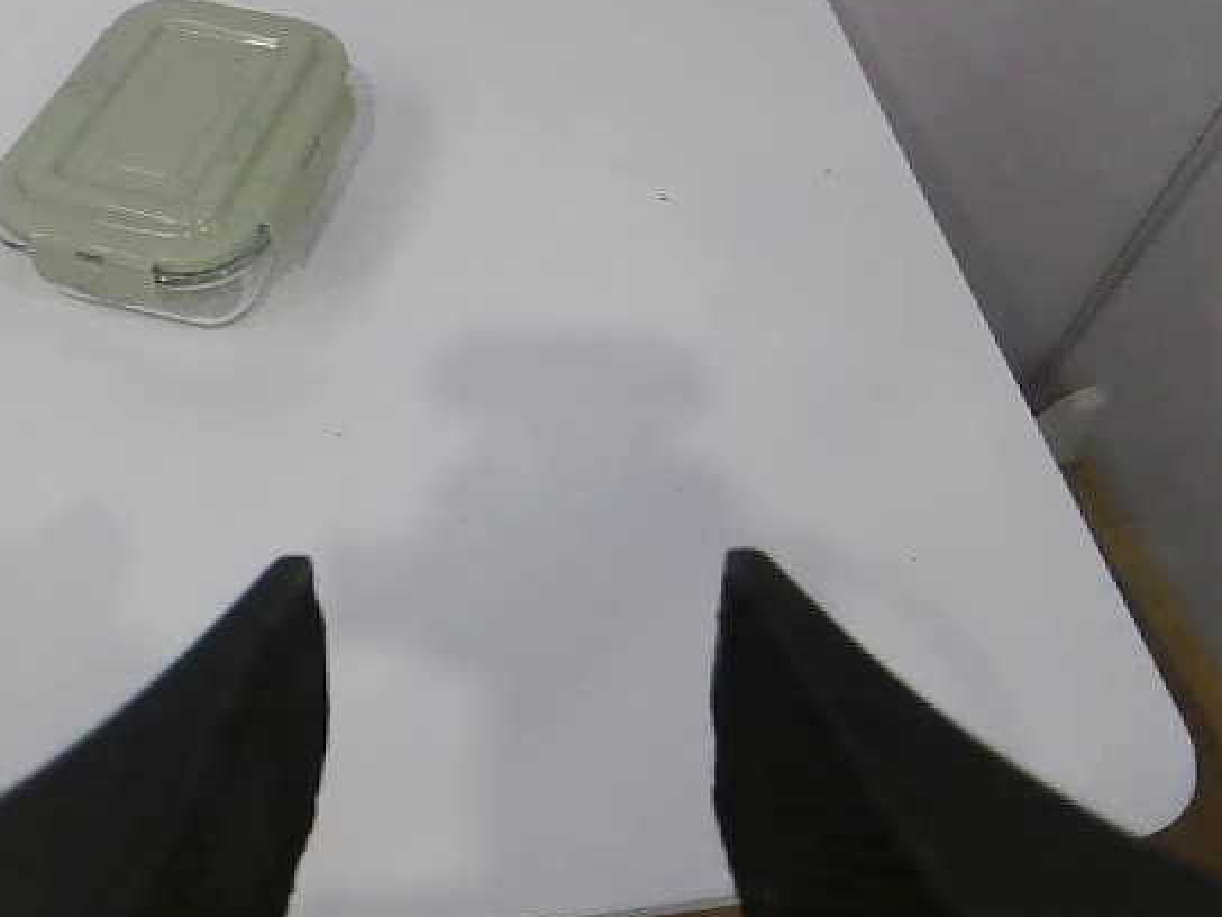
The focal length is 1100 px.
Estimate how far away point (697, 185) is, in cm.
48.3
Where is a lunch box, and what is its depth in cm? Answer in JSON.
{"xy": [174, 149], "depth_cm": 39.8}
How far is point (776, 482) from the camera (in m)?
0.392
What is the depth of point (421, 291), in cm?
44.0
